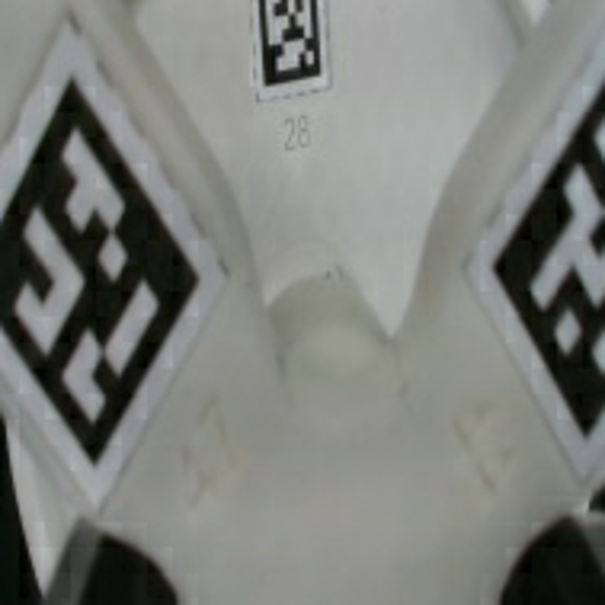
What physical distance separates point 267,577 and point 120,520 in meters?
0.020

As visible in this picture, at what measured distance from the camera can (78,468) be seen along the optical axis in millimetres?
61

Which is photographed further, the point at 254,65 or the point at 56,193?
the point at 254,65

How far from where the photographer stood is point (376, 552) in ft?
0.233

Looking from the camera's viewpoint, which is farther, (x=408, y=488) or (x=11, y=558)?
(x=11, y=558)

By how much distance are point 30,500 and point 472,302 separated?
0.158 meters

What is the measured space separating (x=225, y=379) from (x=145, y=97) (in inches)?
0.82

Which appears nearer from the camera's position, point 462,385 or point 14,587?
point 462,385

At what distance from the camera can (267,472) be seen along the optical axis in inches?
2.67

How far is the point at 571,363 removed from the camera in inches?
2.55

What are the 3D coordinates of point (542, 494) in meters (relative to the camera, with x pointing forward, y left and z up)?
(0.068, -0.032, -0.015)

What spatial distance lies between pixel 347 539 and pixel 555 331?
0.102 feet

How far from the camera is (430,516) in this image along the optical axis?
0.070 metres

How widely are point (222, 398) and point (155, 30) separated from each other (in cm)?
12.7

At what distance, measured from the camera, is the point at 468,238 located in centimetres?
6.2

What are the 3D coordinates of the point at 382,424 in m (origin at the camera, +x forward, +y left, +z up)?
(0.068, -0.011, -0.009)

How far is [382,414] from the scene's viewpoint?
68mm

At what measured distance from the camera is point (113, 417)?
61mm

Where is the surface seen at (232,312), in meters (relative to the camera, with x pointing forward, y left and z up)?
(0.061, 0.008, -0.001)

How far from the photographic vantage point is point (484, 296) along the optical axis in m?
0.062
